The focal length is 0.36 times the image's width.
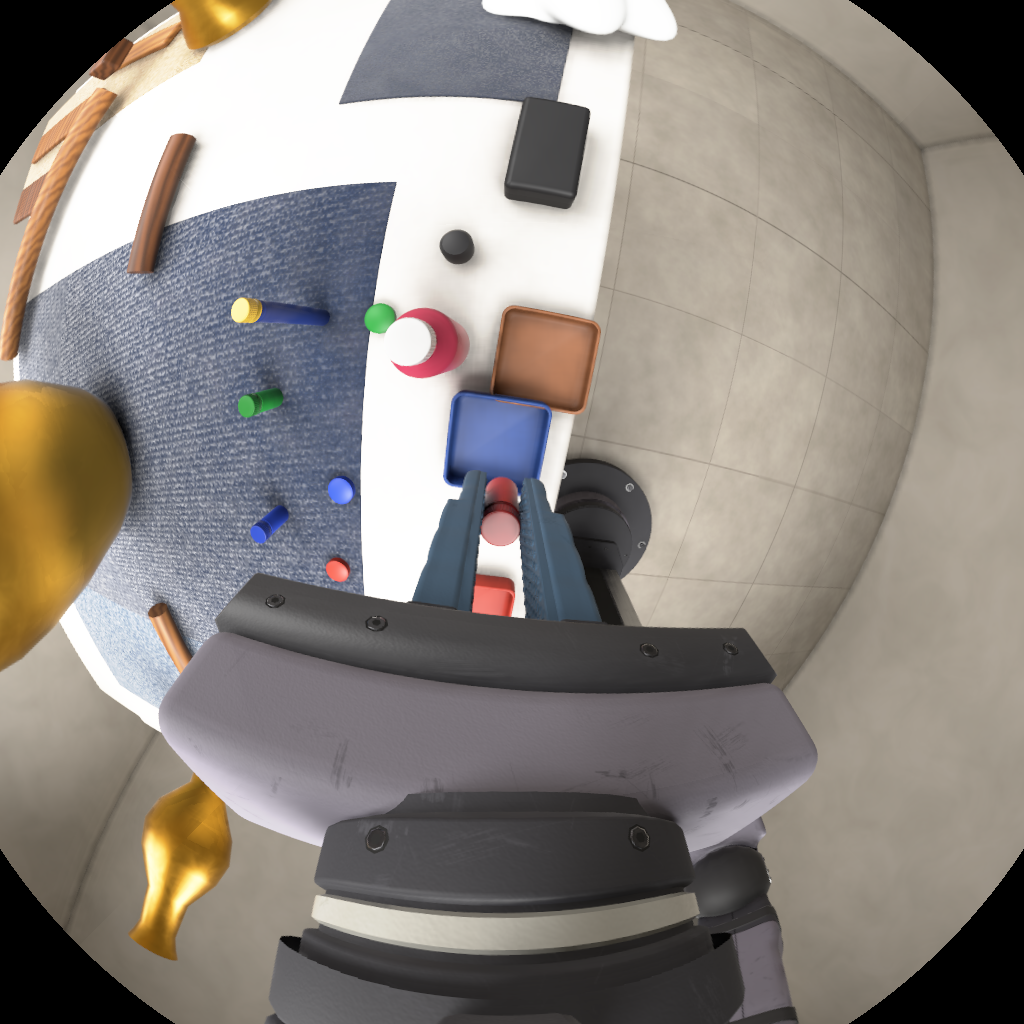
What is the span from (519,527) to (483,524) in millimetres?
18

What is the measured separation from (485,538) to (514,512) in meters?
0.020

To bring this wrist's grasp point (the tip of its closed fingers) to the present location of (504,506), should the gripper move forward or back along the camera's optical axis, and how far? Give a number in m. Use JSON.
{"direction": "back", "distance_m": 0.022}

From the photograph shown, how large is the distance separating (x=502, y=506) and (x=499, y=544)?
0.020 m

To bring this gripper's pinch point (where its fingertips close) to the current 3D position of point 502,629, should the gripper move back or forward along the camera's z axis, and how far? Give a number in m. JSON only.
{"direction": "back", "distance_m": 0.133}

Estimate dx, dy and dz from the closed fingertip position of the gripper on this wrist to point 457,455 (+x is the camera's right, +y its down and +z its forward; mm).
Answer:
(-46, -43, 133)

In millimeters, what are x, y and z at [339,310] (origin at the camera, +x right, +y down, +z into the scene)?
(-159, -185, 279)

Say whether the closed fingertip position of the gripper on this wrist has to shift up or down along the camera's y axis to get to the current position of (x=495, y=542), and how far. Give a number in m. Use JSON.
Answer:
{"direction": "down", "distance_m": 0.025}

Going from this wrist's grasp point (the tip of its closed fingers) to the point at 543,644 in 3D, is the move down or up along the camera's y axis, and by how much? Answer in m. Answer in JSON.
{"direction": "down", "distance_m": 0.037}

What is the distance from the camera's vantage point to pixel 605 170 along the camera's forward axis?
0.229 metres

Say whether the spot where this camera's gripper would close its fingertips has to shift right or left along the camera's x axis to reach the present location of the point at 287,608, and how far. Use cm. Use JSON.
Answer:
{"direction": "left", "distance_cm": 4.2}

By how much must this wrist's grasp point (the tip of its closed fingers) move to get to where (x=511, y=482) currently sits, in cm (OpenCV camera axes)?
(0.5, -0.8, 1.6)

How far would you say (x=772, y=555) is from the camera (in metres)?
1.273

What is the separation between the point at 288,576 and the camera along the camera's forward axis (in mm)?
397

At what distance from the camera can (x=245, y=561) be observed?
38.8 centimetres

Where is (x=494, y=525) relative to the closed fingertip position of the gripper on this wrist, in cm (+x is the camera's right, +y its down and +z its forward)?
(-0.3, 1.7, -2.5)

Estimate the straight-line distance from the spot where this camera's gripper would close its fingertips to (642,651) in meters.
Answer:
0.144

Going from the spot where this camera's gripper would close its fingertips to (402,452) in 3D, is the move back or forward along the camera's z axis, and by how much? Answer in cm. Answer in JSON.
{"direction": "forward", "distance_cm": 13.3}

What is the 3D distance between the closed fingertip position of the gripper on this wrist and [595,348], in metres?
0.170

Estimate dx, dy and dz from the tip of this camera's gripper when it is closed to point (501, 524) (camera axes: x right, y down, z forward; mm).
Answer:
(0, 16, -25)
